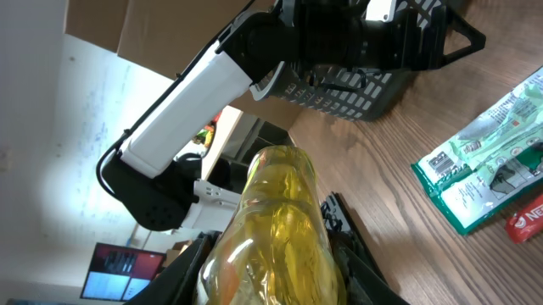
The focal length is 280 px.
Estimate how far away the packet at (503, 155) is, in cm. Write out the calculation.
True size ≈ 12.2 cm
Endpoints: (476, 119), (529, 190)
Apparent size = √((529 - 476)² + (190 - 119)²) = 89 px
Depth = focal length × true size / apparent size = 280 × 12.2 / 89 = 38.4 cm
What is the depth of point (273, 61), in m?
0.292
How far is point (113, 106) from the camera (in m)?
2.329
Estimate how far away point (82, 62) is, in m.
2.083
